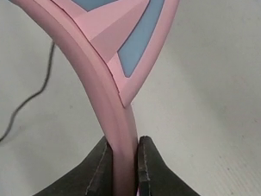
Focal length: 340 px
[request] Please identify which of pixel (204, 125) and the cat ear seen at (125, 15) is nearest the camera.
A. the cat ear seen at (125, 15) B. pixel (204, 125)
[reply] A
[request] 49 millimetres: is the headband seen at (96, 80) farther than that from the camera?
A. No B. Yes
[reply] B
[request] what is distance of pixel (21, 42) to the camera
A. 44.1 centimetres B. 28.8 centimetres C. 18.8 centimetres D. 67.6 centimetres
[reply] A
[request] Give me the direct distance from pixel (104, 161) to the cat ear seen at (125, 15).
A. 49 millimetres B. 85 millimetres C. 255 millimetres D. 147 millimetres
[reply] A
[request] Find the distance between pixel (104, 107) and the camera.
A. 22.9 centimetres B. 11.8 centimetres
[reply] B
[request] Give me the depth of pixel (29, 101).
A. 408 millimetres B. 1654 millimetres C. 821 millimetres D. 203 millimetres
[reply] A
